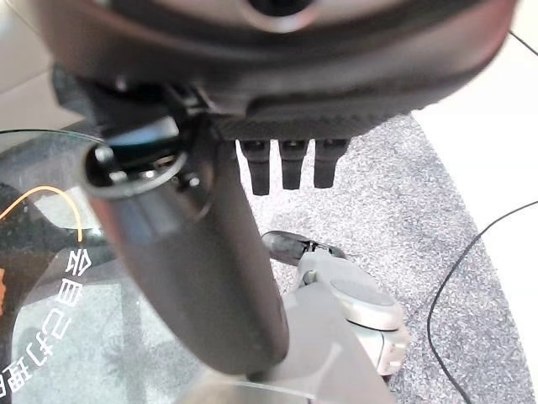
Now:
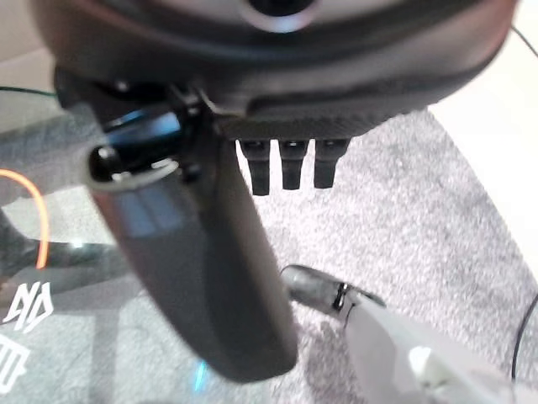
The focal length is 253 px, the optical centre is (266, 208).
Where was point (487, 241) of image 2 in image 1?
[434, 197]
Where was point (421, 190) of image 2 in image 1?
[378, 158]
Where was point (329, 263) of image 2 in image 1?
[301, 227]
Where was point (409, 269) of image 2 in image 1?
[367, 226]
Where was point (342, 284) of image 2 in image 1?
[308, 242]
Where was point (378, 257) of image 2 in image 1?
[341, 218]
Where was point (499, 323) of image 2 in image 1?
[441, 262]
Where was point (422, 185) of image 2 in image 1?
[379, 153]
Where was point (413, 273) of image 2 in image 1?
[369, 228]
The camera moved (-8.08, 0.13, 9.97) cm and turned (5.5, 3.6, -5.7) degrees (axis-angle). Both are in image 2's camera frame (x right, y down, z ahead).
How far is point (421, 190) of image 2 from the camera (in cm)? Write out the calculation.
In image 1: (378, 158)
Lens distortion: small
With the camera's turn undone = (378, 158) rotated by (-5.5, -3.6, 5.7) degrees = (361, 194)
Parallax in x = 361 - 421 = -60 px
Pixels from centre = 361 - 266 = 95 px
Depth = (focal length * move right - pixels from centre * move ahead) / parallax = (253 * (-8.08) - 95 * 9.97) / (-60) = (-2044.24 - 947.15) / (-60) = -2991.39 / (-60) = 49.9 cm
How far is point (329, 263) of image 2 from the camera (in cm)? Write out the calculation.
In image 1: (301, 227)
Lens distortion: small
With the camera's turn undone = (301, 227) rotated by (-5.5, -3.6, 5.7) degrees = (282, 254)
Parallax in x = 282 - 329 = -47 px
Pixels from centre = 282 - 266 = 16 px
Depth = (focal length * move right - pixels from centre * move ahead) / parallax = (253 * (-8.08) - 16 * 9.97) / (-47) = (-2044.24 - 159.52) / (-47) = -2203.76 / (-47) = 46.9 cm
